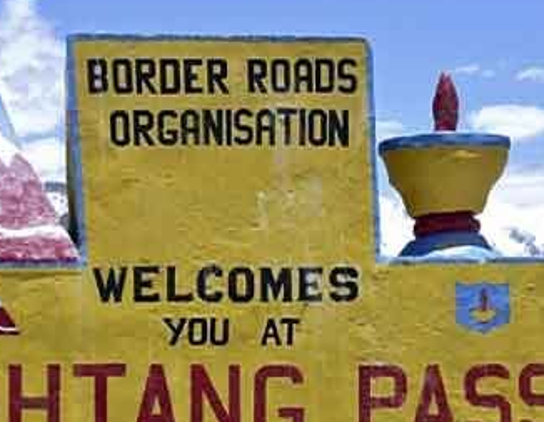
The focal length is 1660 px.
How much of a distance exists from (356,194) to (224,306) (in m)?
0.97

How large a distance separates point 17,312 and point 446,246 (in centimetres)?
243

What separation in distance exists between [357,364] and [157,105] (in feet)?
5.96

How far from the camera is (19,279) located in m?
8.99

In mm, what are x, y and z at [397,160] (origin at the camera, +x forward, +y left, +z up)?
(9523, -724, 288)

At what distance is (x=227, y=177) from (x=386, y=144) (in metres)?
0.99

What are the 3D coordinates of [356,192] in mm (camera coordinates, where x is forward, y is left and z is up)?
(9257, -471, 103)

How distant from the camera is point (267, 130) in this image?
30.5ft

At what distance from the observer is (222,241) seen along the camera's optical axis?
9174 millimetres

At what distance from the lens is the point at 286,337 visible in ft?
29.9

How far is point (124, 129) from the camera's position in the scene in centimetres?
922

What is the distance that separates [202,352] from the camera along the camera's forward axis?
906 centimetres

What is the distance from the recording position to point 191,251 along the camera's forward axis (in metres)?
9.15

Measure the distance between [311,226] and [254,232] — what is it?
12.5 inches

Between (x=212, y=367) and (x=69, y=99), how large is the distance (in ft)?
5.55

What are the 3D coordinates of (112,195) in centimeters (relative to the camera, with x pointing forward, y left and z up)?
(917, 88, 8)

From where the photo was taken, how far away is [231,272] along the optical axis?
9.14 meters

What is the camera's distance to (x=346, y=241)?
9.20 metres
